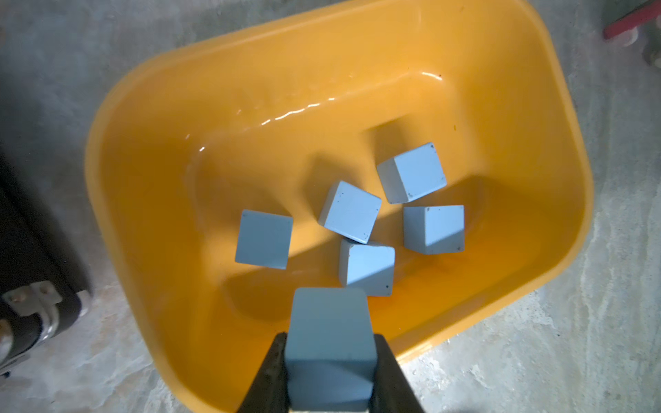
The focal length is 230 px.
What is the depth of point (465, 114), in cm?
19.0
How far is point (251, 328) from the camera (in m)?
0.160
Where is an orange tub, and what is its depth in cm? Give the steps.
Position in the image: (143, 143)
Edges: (111, 258), (577, 122)
Span in pixels = sqrt((577 - 111)^2 + (258 - 122)^2) = 485 px
Real span ≈ 25.4 cm
Distance = focal length * real span / span in pixels = 230 * 25.4 / 485 = 12.0 cm
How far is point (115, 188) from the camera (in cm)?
10.5
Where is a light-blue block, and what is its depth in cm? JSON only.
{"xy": [329, 314], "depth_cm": 9.3}
